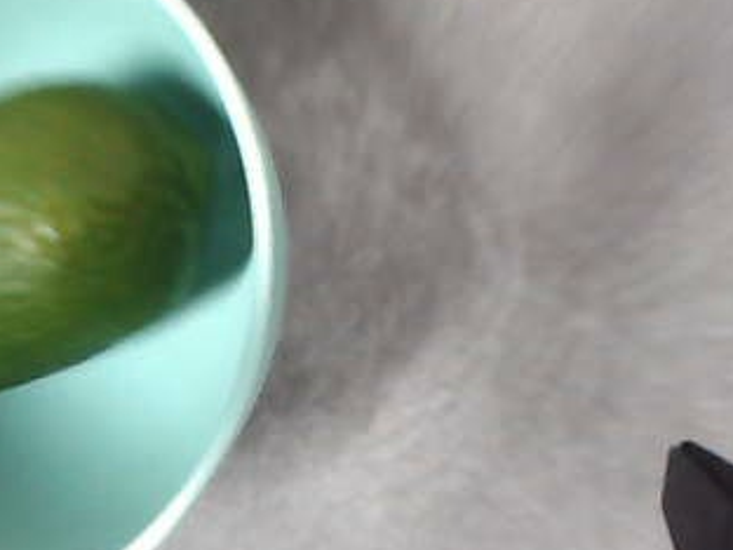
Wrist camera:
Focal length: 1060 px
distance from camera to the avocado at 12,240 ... 17.2 cm
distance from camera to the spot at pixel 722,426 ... 19.4 cm
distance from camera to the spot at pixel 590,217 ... 19.9 cm
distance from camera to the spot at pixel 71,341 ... 18.1 cm
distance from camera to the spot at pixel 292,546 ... 21.0 cm
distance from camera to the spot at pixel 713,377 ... 19.4 cm
